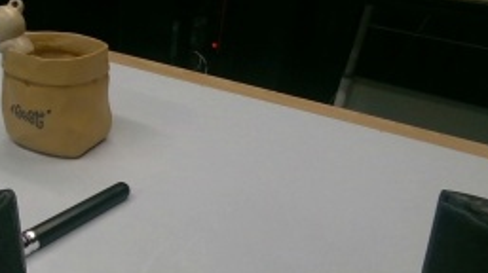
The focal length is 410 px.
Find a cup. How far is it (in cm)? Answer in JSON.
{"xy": [54, 93], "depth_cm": 28.7}
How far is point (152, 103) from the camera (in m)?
0.425
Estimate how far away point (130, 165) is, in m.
0.315
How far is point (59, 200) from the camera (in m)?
0.273
